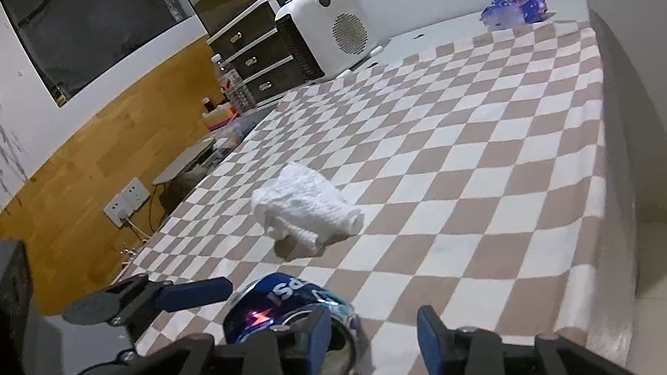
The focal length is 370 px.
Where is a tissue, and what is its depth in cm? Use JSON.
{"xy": [306, 212], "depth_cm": 33.1}
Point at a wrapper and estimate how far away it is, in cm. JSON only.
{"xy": [517, 6], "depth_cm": 53.9}
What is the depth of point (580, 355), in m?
0.077
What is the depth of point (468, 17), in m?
0.800
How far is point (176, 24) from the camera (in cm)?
119.7
